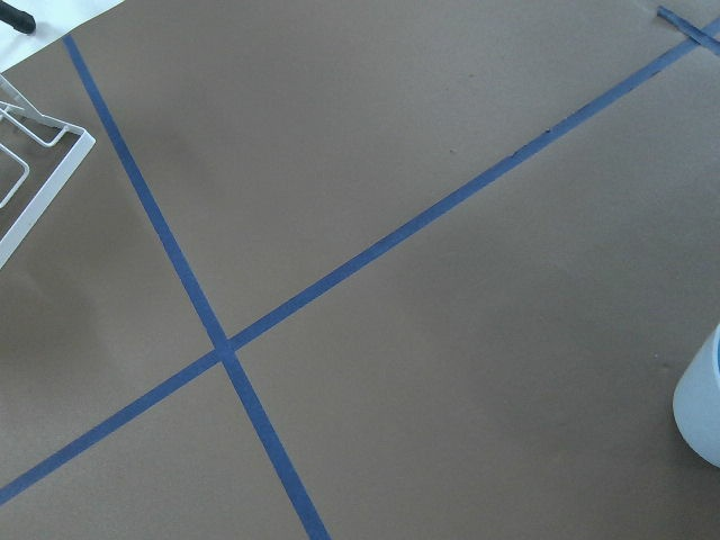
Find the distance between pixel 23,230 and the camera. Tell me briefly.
Looking through the camera, pixel 23,230 is about 0.414m away.
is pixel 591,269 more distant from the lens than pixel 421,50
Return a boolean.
false
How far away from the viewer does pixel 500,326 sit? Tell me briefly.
Judging by eye, pixel 500,326 is 0.314m from the camera.
